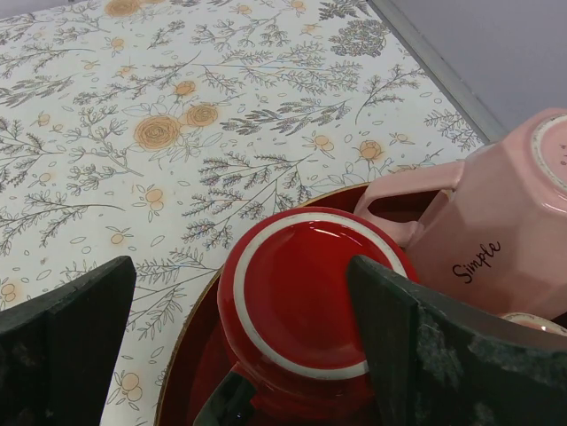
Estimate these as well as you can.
[request] On a round trip from its current spot to the pink mug at column 519, row 223 and back, does the gripper's outbound leg head left in the camera view? Format: JSON
[reply] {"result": "no"}
[request] If the dark red tray at column 195, row 374 were pushed a little toward the right edge of the frame, would it get farther from the centre? Format: JSON
[reply] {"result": "no"}
[request] If a vertical crop line were drawn between the red mug at column 310, row 284 and the pink mug at column 519, row 223, which side, right or left, should you keep to retain the pink mug at column 519, row 223? Format: JSON
[reply] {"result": "right"}
[request] Would the dark red tray at column 195, row 374 be right of centre in a horizontally flipped copy of this image? Format: JSON
[reply] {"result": "yes"}
